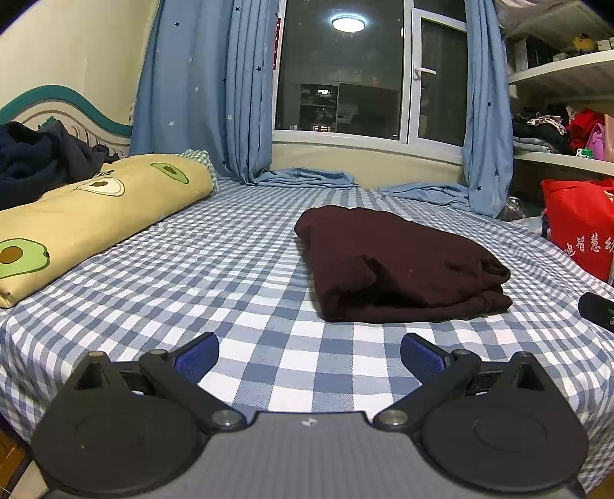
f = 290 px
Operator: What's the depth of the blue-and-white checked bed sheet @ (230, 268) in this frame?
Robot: 44.7 cm.
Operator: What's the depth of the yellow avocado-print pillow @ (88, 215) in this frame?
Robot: 42.9 cm.
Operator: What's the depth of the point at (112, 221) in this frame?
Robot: 48.8 cm.
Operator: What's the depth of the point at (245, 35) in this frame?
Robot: 111.4 cm.
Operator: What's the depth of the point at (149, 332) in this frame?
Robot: 26.0 cm.
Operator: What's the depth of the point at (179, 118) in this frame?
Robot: 139.2 cm.
